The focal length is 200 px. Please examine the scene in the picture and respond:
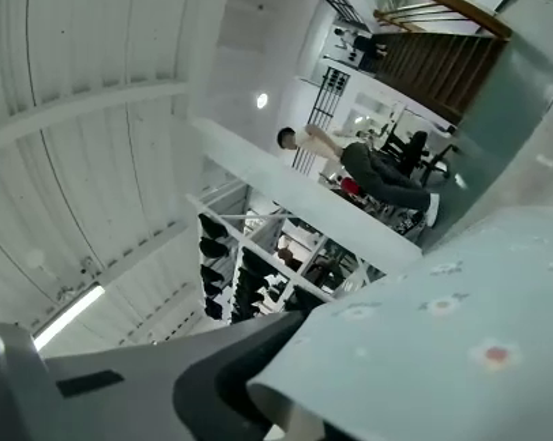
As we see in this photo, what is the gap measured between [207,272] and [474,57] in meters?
4.126

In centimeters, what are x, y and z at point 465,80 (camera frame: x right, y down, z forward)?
(240.6, -185.0, 171.9)

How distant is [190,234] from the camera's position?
315.3 centimetres

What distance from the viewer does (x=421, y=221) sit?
5.143 ft

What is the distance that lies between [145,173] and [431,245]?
8.983 feet

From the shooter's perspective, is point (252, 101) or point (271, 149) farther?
point (271, 149)

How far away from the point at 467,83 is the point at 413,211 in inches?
79.82

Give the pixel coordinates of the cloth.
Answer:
(507, 369)

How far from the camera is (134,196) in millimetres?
2095

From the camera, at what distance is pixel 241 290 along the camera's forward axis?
1.653 m

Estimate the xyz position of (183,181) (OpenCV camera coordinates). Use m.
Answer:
(-1.110, -0.450, 2.377)

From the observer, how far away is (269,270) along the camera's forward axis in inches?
53.06

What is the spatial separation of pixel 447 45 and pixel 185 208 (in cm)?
460.1

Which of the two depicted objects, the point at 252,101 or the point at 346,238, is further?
the point at 252,101

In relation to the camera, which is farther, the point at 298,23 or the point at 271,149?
the point at 271,149

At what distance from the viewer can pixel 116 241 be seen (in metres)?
2.191

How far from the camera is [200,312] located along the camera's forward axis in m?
5.245

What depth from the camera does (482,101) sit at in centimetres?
136.2
